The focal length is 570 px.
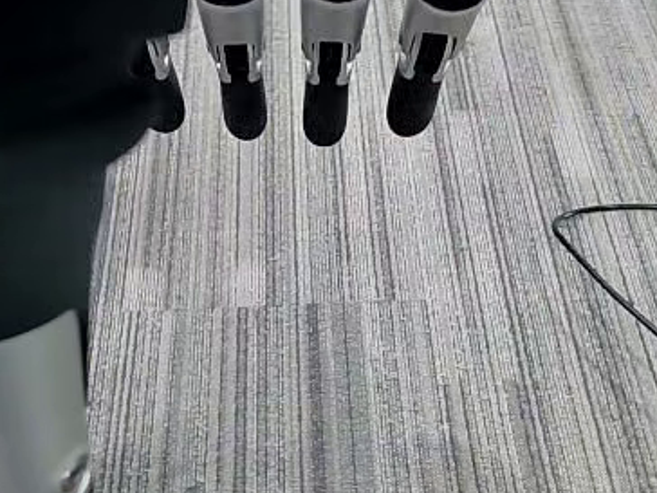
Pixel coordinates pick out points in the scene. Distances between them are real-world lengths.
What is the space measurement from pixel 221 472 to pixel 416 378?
192 mm

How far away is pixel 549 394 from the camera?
0.510 m

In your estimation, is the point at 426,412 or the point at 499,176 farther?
the point at 499,176

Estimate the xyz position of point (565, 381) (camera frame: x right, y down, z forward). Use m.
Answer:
(0.212, 0.122, 0.517)

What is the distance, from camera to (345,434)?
0.486 m

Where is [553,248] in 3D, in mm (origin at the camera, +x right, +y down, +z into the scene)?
(224, 3, 586)

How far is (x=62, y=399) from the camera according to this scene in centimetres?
6.9

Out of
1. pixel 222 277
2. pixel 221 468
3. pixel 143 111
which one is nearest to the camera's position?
pixel 143 111

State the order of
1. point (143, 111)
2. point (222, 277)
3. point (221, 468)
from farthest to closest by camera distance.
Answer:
1. point (222, 277)
2. point (221, 468)
3. point (143, 111)

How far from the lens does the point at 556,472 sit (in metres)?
0.478

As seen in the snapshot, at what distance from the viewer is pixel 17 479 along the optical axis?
0.066 m

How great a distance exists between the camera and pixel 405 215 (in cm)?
60.3

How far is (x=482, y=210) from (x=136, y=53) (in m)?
0.574

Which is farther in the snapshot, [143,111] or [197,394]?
[197,394]

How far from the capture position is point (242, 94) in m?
0.178

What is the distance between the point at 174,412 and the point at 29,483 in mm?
451

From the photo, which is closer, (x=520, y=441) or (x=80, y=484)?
(x=80, y=484)

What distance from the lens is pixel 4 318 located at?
59 mm

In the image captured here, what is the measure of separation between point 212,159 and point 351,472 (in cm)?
36.4

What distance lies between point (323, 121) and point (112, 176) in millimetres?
492

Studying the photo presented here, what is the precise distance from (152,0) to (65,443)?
56mm

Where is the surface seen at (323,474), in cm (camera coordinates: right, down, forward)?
(-0.4, 19.4, 46.8)

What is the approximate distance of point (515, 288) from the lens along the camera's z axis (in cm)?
56.3
